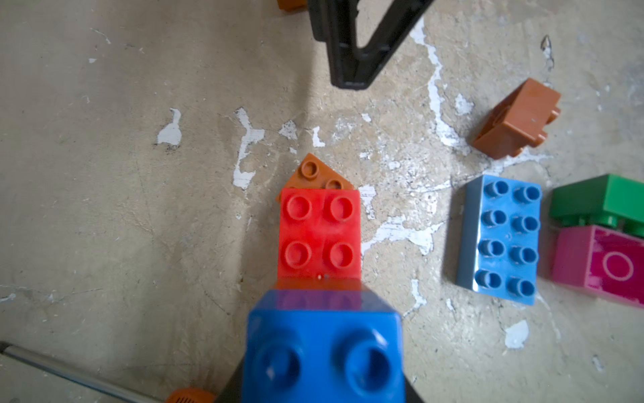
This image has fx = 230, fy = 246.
Query: How far does the camera sit from the point at (340, 110), in centimeters? Digits only.
Result: 17.1
Query: Quick check: how far is the point at (373, 96) from the point at (340, 110), in centimeters? Digits only.
Result: 2.6
Query: What's the camera's distance to the red brick at (319, 237), in centimeters? Digits only.
Result: 8.5
Query: Does the point at (373, 96) lie beyond 20 centimetres of the camera?
Result: no
